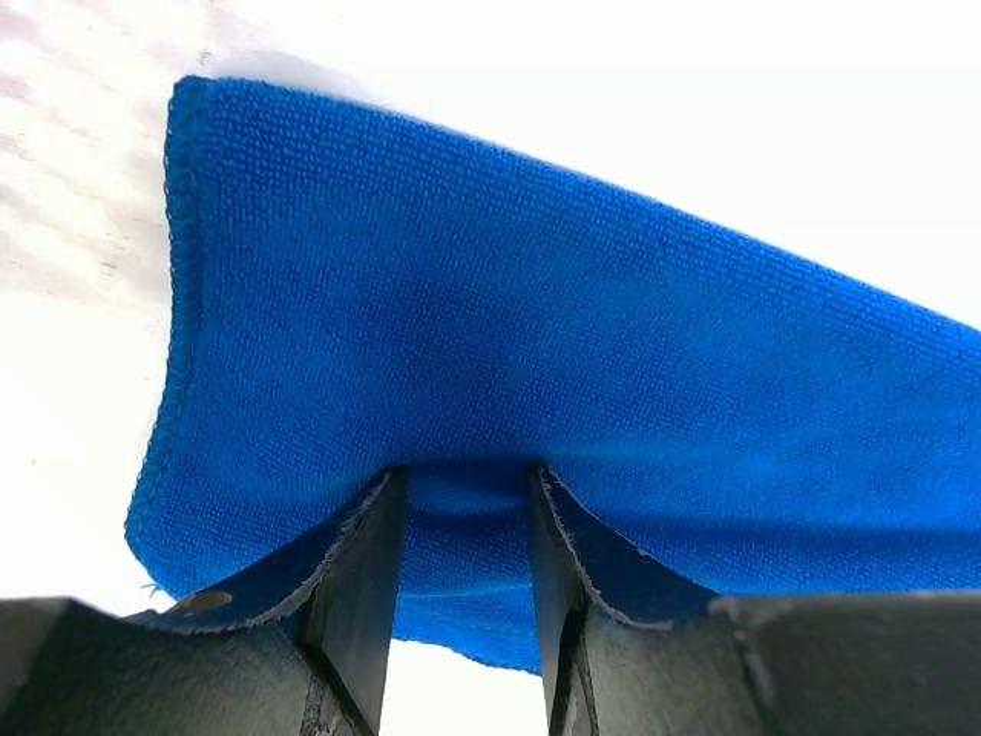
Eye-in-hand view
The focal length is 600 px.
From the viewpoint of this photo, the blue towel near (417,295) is 4.9 inches away.
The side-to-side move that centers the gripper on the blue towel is 0.3 inches to the left.
